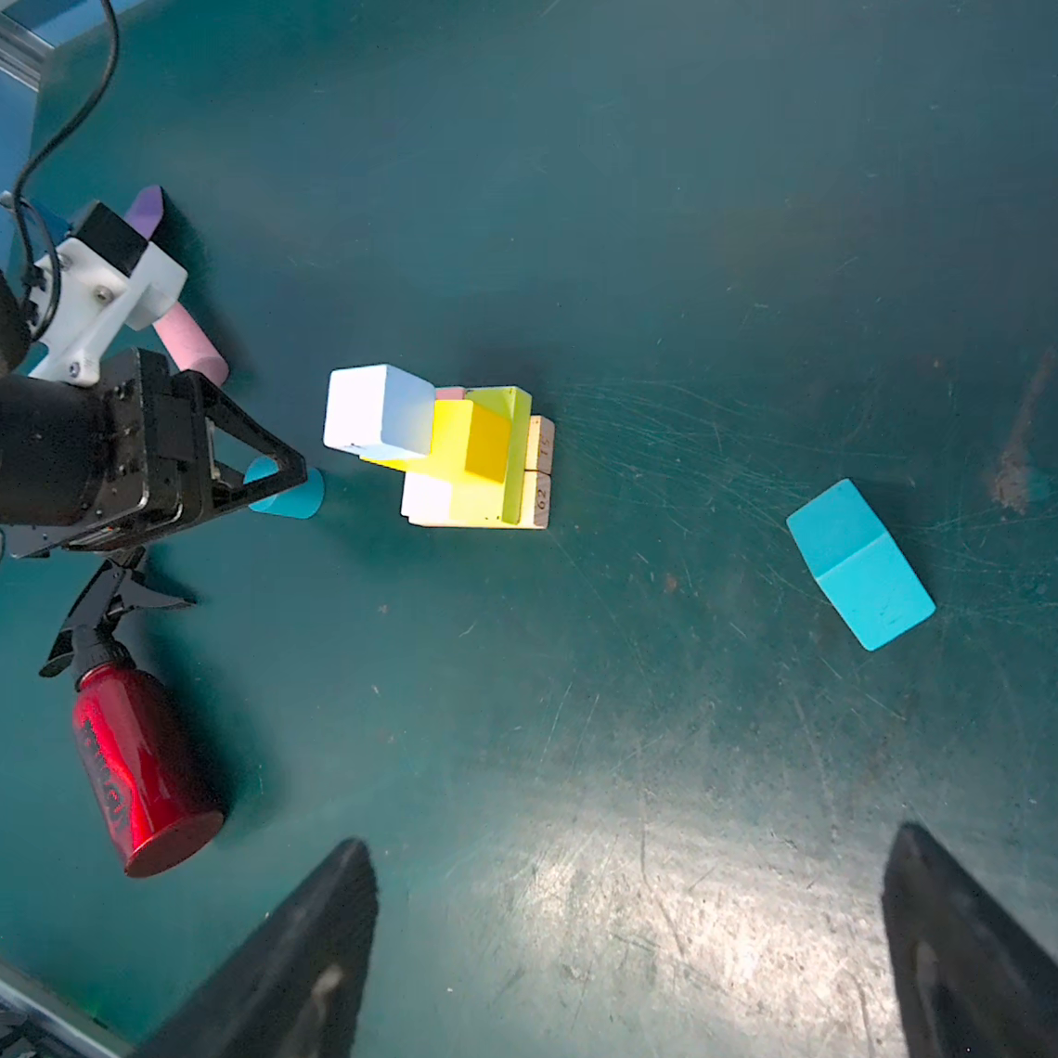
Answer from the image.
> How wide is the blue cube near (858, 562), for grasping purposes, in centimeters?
2.8 cm
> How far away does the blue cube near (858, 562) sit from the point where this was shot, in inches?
8.7 in
